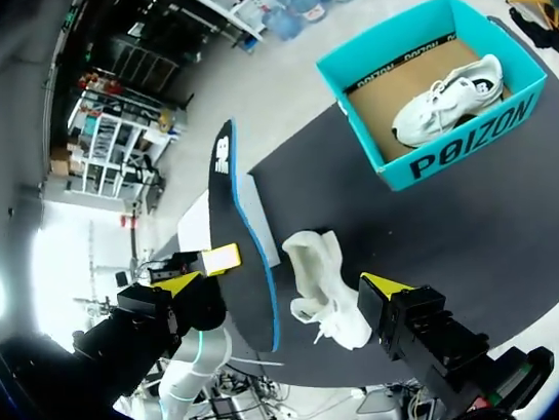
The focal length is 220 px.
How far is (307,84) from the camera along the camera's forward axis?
1.570 meters

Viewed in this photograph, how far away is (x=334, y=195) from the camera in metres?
0.500

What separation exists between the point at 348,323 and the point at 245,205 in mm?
395

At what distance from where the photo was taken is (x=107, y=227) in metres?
3.711

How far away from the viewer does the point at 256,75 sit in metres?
2.020

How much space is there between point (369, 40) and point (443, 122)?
0.231 m

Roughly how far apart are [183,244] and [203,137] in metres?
2.159

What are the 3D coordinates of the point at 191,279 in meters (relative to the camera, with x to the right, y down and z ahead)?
(-0.044, 0.035, 0.099)

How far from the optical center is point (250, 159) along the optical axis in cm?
188.9

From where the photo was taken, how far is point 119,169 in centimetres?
328.4

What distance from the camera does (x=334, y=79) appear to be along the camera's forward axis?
428mm

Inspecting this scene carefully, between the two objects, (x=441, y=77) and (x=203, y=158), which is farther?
(x=203, y=158)

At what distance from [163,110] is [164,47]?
2.403 meters

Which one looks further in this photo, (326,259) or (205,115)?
(205,115)

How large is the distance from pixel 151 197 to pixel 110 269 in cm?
155.1

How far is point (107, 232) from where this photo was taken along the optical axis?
3.669 metres

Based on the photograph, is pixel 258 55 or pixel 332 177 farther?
pixel 258 55

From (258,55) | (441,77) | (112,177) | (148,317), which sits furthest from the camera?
(112,177)

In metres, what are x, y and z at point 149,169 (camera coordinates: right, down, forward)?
(-2.378, -0.703, 3.410)

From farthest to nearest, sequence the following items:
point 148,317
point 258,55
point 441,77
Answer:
point 258,55, point 441,77, point 148,317

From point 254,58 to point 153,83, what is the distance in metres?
3.666

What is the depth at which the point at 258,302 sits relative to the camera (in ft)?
0.578

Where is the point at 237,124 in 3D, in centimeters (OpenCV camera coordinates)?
(-43.9, -87.6, 210.0)
